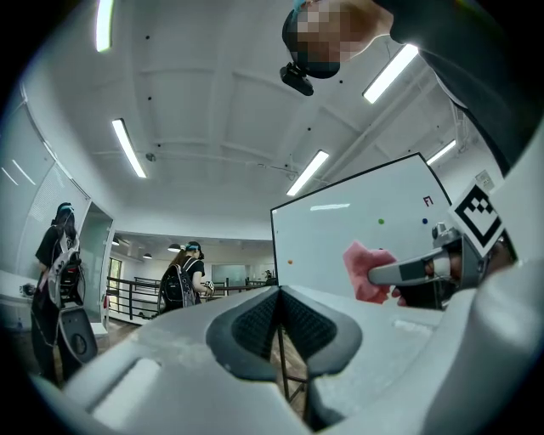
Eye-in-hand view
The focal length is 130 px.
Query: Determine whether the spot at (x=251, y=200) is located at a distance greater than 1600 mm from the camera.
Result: yes
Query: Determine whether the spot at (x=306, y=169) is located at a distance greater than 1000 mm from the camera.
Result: yes
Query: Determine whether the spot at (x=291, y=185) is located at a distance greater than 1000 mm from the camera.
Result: yes
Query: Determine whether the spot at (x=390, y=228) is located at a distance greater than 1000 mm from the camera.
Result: no
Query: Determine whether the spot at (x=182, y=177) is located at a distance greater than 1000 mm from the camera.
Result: yes
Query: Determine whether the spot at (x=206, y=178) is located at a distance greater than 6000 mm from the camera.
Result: no
